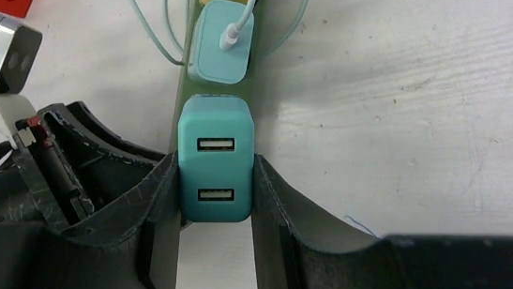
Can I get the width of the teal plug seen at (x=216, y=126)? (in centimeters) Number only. 3
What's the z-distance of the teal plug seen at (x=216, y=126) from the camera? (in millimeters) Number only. 128
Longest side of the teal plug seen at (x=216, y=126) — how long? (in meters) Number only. 0.05
